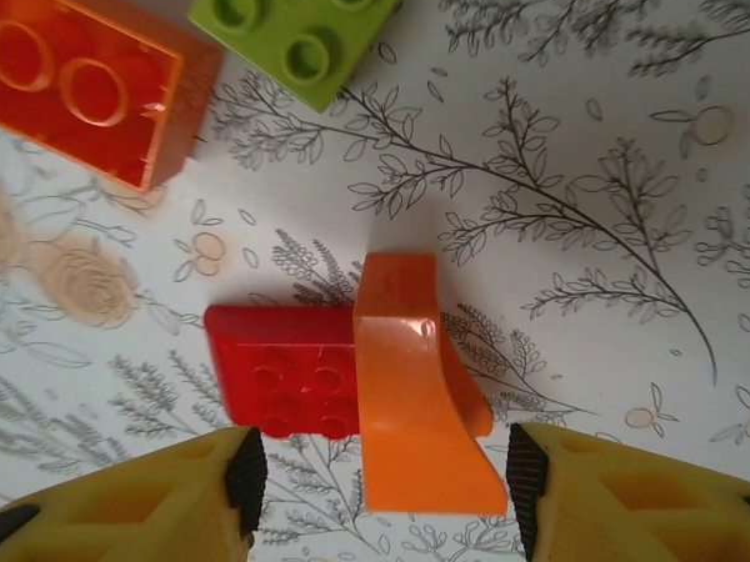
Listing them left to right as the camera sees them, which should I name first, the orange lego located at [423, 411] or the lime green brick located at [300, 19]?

the lime green brick

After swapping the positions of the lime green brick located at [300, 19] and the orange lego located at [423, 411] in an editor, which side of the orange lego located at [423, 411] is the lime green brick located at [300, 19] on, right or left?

right

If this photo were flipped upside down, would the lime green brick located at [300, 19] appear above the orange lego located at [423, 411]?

no

